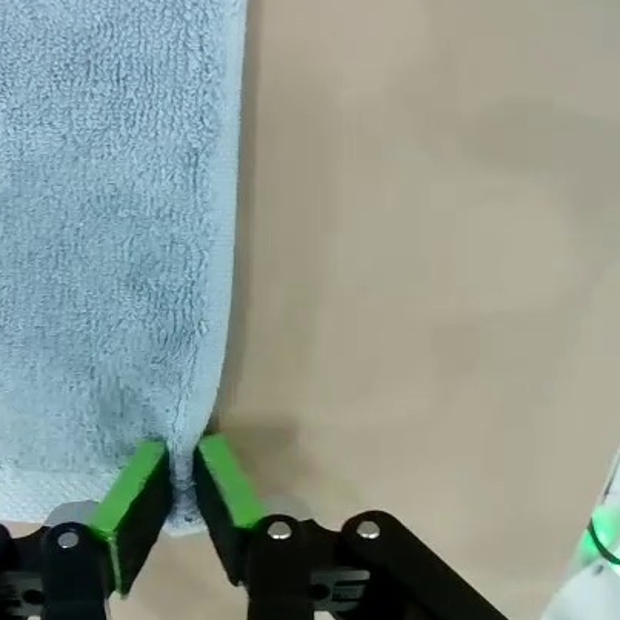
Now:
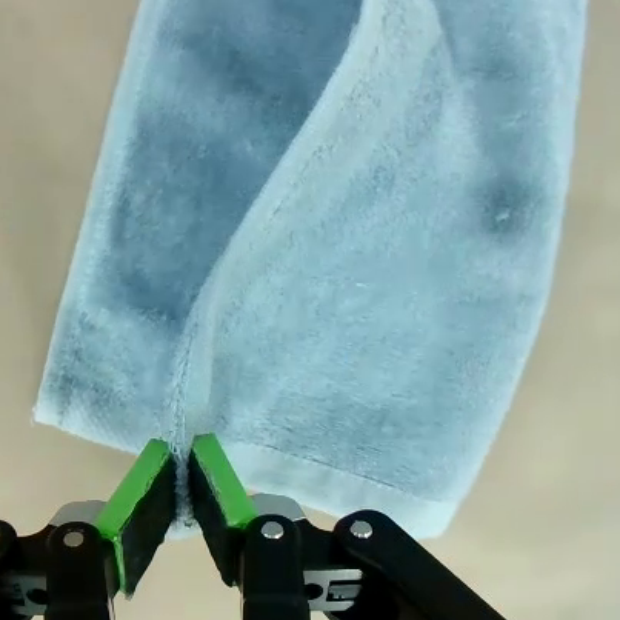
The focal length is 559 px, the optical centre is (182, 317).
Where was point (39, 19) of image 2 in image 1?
out of view
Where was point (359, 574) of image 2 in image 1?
on the gripper
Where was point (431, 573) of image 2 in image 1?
on the gripper
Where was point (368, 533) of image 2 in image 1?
on the gripper
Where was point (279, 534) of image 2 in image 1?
on the gripper
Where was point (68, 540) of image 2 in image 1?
on the gripper
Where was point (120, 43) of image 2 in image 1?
out of view
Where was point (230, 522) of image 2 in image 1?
on the gripper
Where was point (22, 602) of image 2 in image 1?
on the gripper
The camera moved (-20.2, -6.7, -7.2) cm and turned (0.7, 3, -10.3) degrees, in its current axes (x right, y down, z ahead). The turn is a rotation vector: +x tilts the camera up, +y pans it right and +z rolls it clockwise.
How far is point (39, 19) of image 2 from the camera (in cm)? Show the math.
Match in image 1: out of view, so can't triangulate
Depth ≈ 16.7 cm
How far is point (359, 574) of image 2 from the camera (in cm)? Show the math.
Match in image 1: it moves with the camera, so can't triangulate
Depth ≈ 9.9 cm
